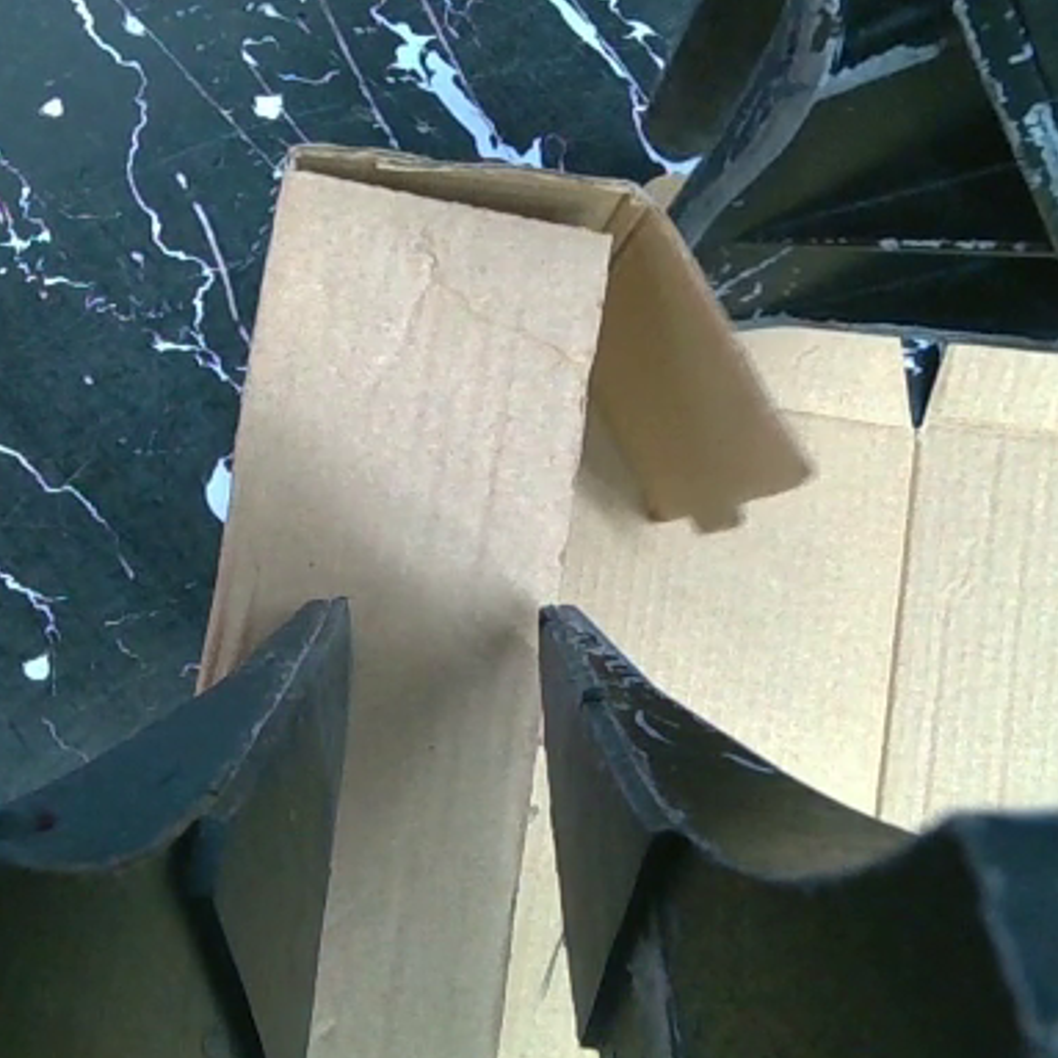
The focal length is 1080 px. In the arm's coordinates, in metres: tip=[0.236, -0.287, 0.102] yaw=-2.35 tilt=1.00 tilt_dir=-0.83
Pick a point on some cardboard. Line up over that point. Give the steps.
Cardboard: at (424, 465)
Where the gripper would land: (439, 627)
Offset right in the picture ≈ -0.003 m
Offset up in the picture ≈ 0.023 m
Picture right, in the arm's axes = (cos(yaw), sin(yaw)) = (cos(-2.35), sin(-2.35)) = (-0.703, -0.711)
Picture up, in the arm's axes = (-sin(yaw), cos(yaw)) = (0.711, -0.703)
Move = offset right × picture right + offset up × picture up = -0.003 × (-0.703, -0.711) + 0.023 × (0.711, -0.703) = (0.018, -0.014) m
New position = tip + move = (0.236, -0.287) + (0.018, -0.014) = (0.254, -0.301) m
Distance to move = √(0.018² + (-0.014)²) = 0.023 m
Lined up before moving (within 0.02 m)? 0.023 ≥ 0.02, so no
